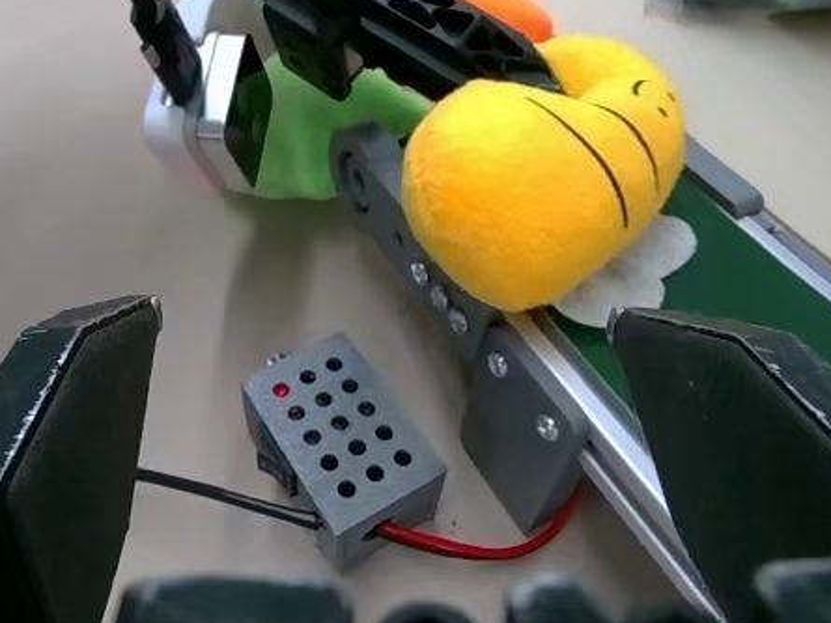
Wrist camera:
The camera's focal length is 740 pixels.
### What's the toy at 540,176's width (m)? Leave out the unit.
0.060

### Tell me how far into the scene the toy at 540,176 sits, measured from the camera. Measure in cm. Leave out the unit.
18.4

